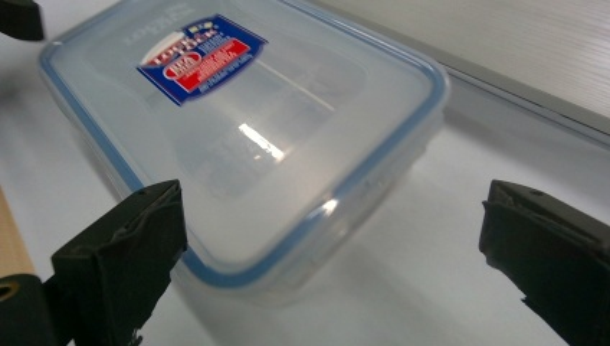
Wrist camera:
**Tell me how far into the scene pixel (x=249, y=310) sits, measured from the camera. [m]**
0.15

**Estimate the camera's range to pixel (x=397, y=18). [m]**
0.23

**Give an estimate of the distance between pixel (x=571, y=257) and pixel (x=212, y=156). [m]**
0.11

**What's the distance from my viewpoint to the box at pixel (x=288, y=238)? [m]**
0.10

